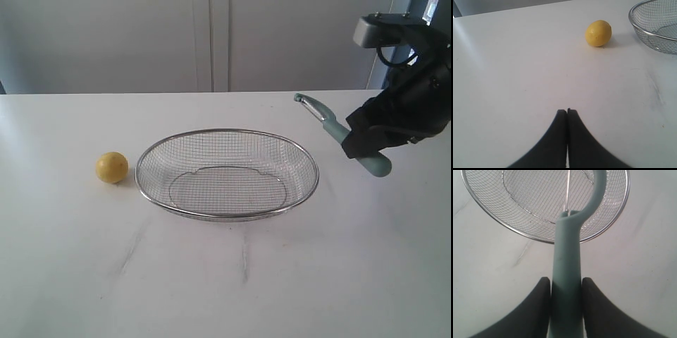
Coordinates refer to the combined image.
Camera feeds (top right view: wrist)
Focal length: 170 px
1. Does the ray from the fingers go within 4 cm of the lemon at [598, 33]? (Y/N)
N
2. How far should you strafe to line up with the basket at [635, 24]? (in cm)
I'd say 14.7 cm to the right.
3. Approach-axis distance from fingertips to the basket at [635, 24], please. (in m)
Close to 0.278 m.
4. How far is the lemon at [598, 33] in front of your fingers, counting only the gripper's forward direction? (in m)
0.281 m in the pointing direction.
